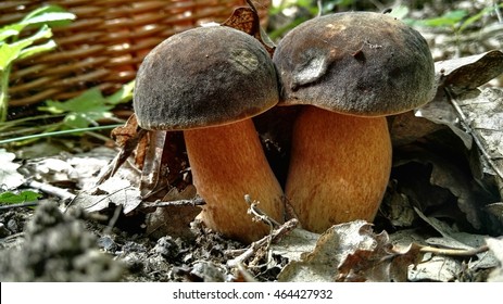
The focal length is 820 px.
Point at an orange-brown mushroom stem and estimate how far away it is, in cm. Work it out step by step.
Location: (337, 167)
Opposite edges: (321, 231), (350, 116)
Apparent size = √((350 − 321)² + (231 − 116)²) = 119 px
Real size ≈ 6.1 cm
Distance = focal length × real size / apparent size = 820 × 6.1 / 119 = 42.0 cm
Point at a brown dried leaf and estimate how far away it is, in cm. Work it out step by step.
Location: (351, 257)
Opposite edges: (283, 269), (417, 252)
Apparent size = √((417 − 283)² + (269 − 252)²) = 135 px
Real size ≈ 5.8 cm
Distance = focal length × real size / apparent size = 820 × 5.8 / 135 = 35.2 cm
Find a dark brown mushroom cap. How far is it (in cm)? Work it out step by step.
Location: (355, 64)
Opposite edges: (273, 60), (434, 68)
Apparent size = √((434 − 273)² + (68 − 60)²) = 161 px
Real size ≈ 7.4 cm
Distance = focal length × real size / apparent size = 820 × 7.4 / 161 = 37.7 cm
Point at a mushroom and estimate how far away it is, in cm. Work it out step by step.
Location: (347, 110)
Opposite edges: (321, 231), (368, 12)
Apparent size = √((368 − 321)² + (231 − 12)²) = 224 px
Real size ≈ 10.6 cm
Distance = focal length × real size / apparent size = 820 × 10.6 / 224 = 38.8 cm
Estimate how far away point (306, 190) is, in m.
0.42
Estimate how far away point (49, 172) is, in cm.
49.8
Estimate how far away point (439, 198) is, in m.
0.44
